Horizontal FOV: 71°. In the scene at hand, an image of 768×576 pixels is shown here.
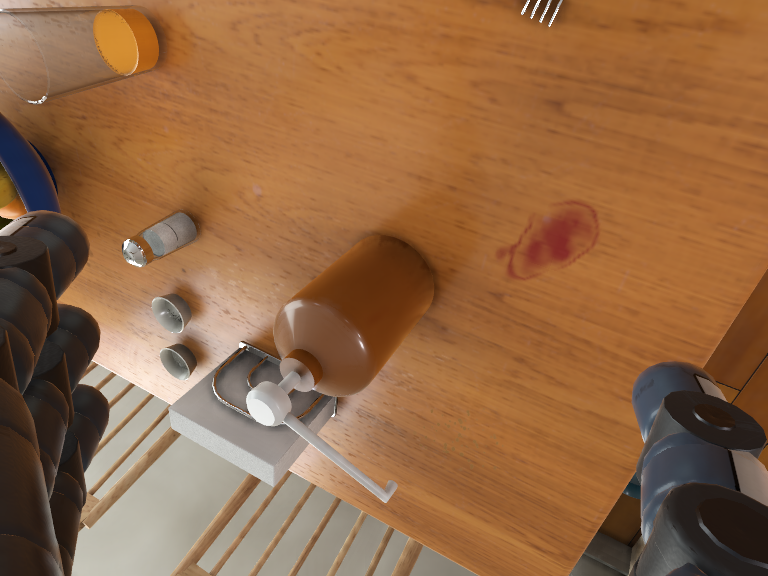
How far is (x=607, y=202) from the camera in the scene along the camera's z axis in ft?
1.321

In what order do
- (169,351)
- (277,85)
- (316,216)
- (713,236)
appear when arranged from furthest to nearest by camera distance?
(169,351), (316,216), (277,85), (713,236)

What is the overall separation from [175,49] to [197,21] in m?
0.043

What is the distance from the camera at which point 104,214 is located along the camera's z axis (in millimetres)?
705

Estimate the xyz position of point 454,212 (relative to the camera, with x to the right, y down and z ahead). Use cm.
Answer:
(6.1, -6.5, 46.6)

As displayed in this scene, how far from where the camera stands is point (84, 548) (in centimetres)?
140.5

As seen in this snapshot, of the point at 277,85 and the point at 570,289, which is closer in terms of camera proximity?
the point at 570,289

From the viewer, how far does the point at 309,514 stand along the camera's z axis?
1558 millimetres

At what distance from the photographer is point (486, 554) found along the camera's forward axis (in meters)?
0.677

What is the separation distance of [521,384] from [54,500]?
46.5 cm

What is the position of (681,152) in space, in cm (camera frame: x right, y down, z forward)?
(20.2, -9.2, 36.5)

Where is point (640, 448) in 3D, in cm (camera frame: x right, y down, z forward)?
(23.6, 14.8, 49.5)

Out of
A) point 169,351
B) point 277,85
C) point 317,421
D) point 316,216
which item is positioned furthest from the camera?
point 169,351

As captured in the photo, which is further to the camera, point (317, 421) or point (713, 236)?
point (317, 421)

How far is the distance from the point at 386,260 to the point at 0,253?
385 millimetres

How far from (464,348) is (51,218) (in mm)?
452

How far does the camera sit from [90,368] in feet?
4.469

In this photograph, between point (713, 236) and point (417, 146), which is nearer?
point (713, 236)

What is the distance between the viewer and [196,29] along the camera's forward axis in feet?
1.636

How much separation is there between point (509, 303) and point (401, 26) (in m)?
0.247

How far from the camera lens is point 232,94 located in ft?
1.691

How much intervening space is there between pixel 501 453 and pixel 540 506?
0.078 m

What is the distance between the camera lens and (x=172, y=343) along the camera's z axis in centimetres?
78.0
